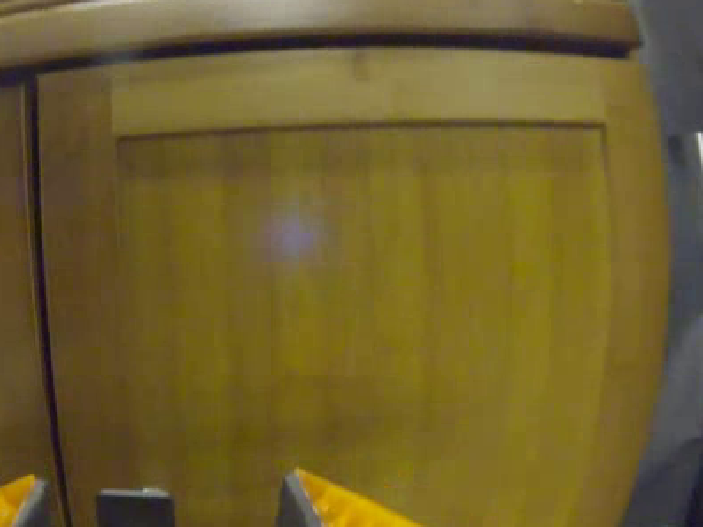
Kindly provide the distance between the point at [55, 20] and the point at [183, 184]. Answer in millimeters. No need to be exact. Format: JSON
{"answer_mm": 90}
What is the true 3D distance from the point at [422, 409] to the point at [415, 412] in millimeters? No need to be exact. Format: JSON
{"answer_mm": 3}
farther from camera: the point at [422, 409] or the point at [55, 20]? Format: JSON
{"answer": "point at [422, 409]"}
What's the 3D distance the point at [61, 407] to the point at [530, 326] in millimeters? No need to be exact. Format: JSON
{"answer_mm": 198}
